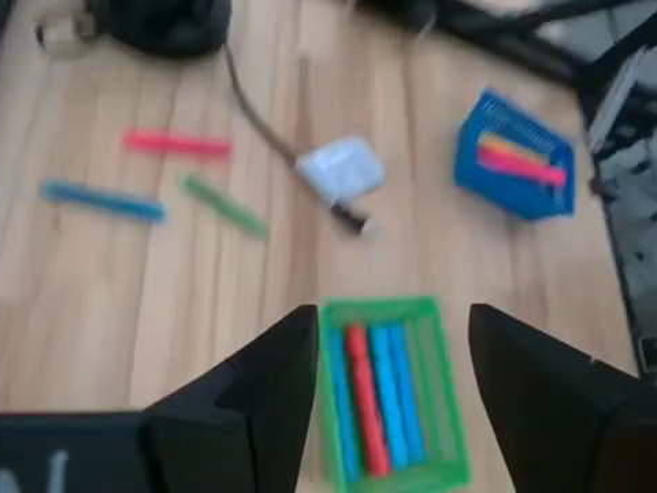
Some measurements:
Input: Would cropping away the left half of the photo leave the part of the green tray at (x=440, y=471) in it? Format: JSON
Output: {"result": "yes"}
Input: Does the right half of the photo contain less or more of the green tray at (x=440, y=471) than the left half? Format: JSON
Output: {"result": "more"}
